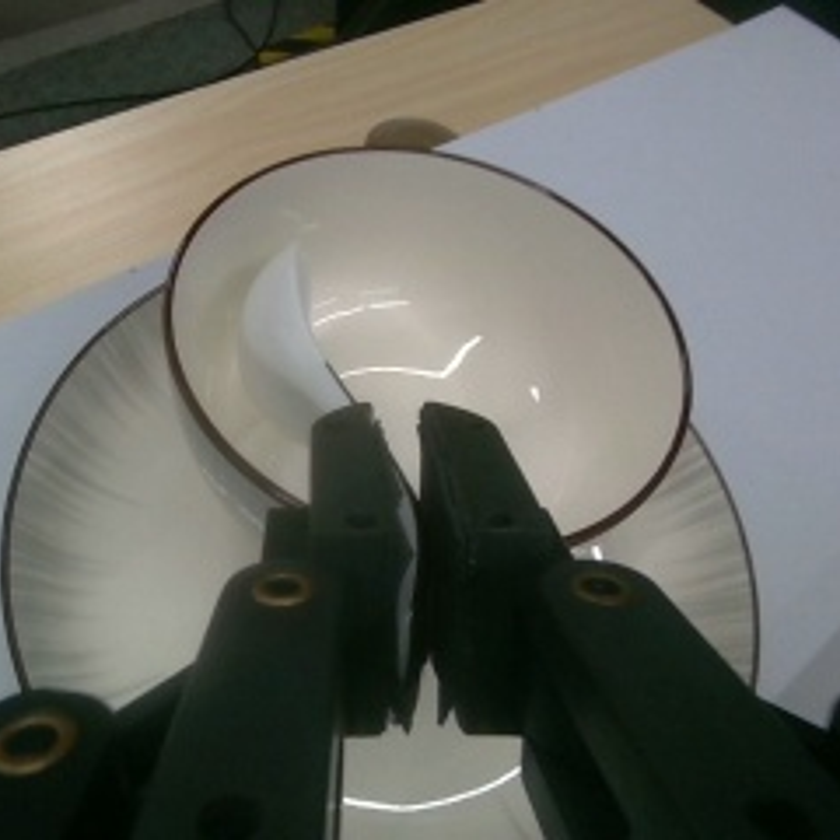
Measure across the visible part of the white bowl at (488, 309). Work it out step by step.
Real size ≈ 11.3 cm
Opposite edges: (166, 304), (687, 368)
Size in the image = sqrt((687 - 166)^2 + (368 - 304)^2) = 525 px
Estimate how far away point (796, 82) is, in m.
0.371
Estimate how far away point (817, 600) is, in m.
0.218
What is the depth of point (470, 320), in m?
0.206
